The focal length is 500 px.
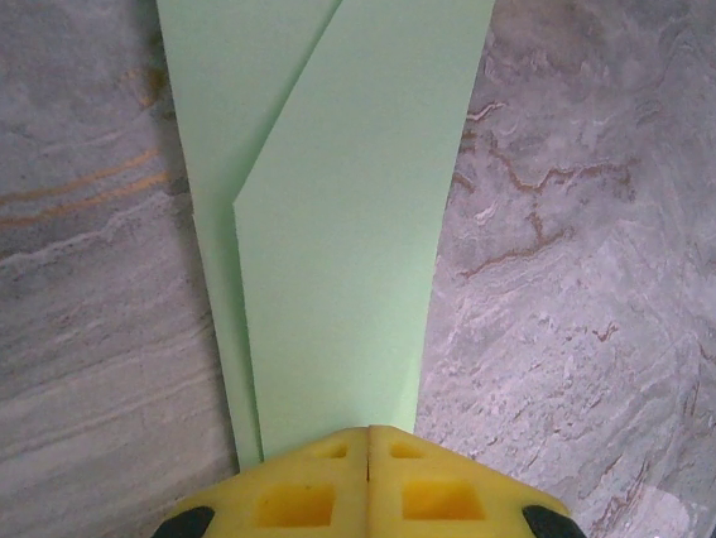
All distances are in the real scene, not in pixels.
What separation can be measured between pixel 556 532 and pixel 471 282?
62 mm

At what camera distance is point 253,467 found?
2.93 inches

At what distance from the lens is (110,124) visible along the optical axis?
0.065 m

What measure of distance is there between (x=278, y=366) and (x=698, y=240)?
19.5 cm

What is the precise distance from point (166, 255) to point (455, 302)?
6.3 cm

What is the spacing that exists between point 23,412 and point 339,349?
4.7 centimetres

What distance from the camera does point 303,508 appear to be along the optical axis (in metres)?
0.072

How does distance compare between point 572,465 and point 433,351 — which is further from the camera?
point 572,465

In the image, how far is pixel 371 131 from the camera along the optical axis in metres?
0.088

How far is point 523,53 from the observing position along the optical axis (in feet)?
0.387

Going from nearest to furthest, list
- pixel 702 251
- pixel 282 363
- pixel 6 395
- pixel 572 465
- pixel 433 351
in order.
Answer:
1. pixel 6 395
2. pixel 282 363
3. pixel 433 351
4. pixel 572 465
5. pixel 702 251

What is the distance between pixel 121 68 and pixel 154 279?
2.9 cm

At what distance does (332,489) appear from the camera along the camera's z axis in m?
0.069

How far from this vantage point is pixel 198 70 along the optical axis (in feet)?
0.226

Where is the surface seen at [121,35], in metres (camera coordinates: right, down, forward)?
(-0.031, -0.031, 0.065)

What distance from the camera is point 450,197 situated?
0.106 m

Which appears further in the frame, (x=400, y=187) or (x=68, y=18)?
(x=400, y=187)

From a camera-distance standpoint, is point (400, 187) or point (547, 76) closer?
point (400, 187)

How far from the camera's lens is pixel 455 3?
0.101m

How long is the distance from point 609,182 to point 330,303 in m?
0.108

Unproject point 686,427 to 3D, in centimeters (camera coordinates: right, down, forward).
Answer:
(13.8, 6.7, 20.7)

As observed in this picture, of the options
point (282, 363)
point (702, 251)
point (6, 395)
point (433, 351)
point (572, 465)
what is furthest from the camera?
point (702, 251)

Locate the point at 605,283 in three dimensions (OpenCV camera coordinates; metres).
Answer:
(0.076, 0.004, 0.152)
